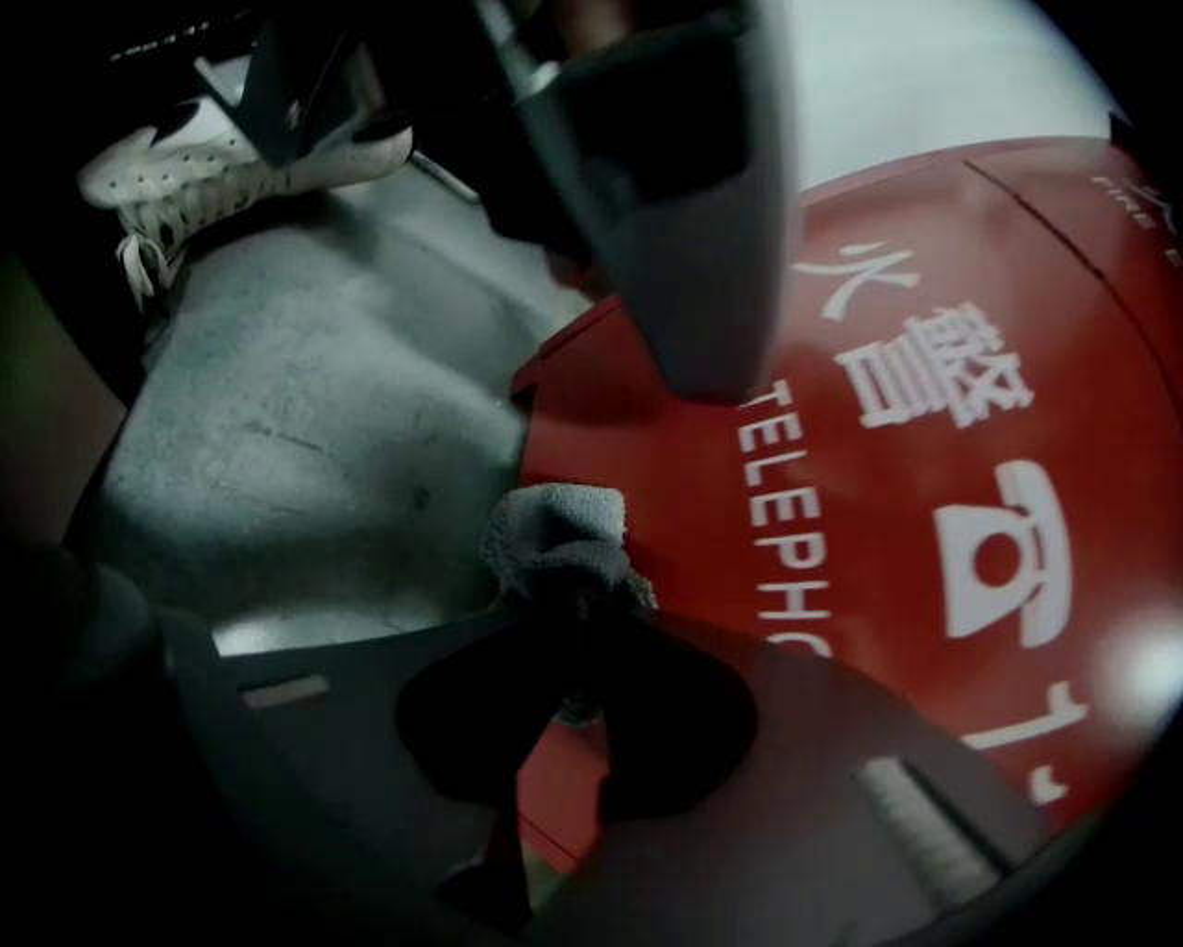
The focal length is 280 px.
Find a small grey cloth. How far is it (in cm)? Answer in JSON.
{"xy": [581, 544], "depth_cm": 11.3}
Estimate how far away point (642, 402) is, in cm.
13.0
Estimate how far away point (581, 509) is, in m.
0.125
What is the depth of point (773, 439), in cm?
8.3
